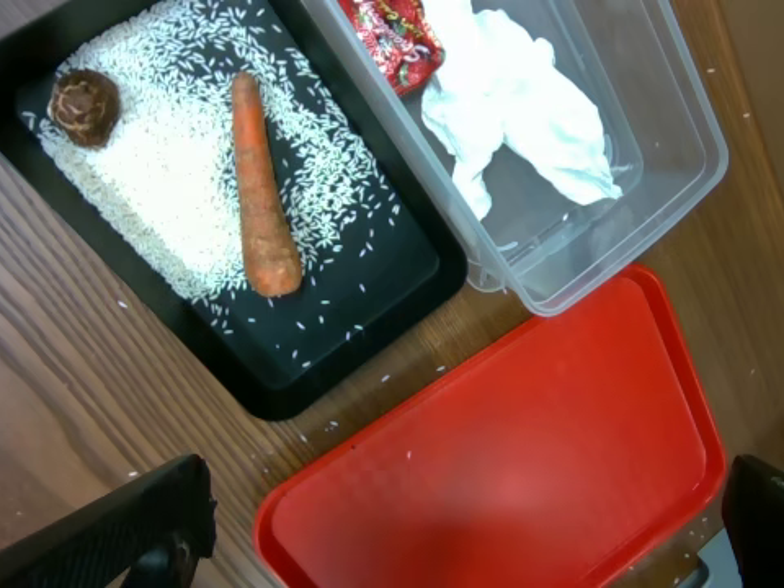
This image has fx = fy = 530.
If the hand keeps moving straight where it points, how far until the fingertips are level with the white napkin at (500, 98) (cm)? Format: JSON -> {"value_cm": 32.7}
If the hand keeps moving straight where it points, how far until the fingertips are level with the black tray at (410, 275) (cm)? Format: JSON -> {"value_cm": 30.9}
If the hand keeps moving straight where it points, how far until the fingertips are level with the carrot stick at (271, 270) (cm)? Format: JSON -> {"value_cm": 24.4}
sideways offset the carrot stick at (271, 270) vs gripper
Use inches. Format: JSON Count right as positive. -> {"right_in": -5.1}
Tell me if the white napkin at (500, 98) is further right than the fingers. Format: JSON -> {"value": true}
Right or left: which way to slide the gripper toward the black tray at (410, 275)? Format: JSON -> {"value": "left"}
